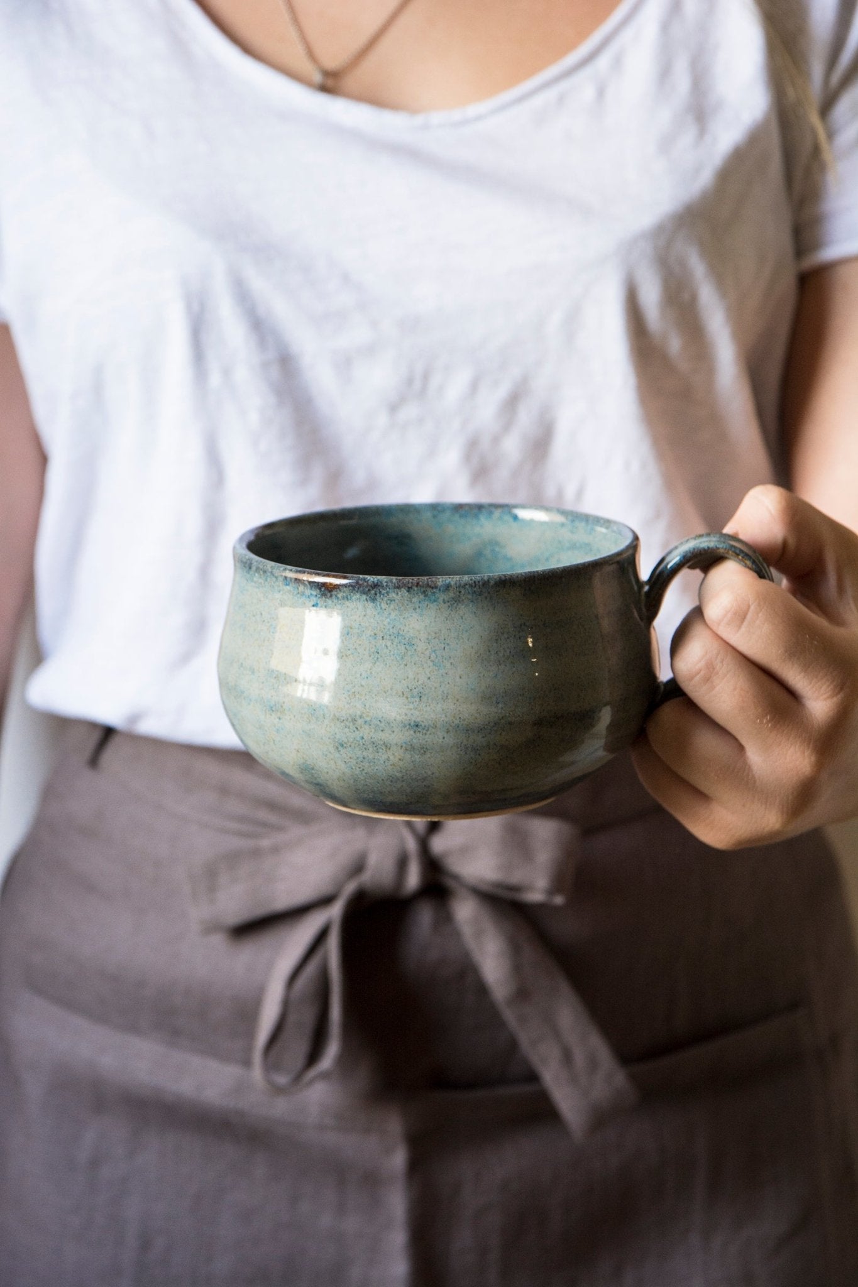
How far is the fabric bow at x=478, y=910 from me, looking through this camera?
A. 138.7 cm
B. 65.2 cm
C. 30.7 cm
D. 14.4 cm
B
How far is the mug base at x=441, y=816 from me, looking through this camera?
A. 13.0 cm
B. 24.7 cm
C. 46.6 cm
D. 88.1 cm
C
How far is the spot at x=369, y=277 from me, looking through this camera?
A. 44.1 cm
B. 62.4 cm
B
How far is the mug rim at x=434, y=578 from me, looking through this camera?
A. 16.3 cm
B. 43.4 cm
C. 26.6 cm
B
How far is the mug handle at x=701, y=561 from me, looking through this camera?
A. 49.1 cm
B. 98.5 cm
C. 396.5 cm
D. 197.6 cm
A
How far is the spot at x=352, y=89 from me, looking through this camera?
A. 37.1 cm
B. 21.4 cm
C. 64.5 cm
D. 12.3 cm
C
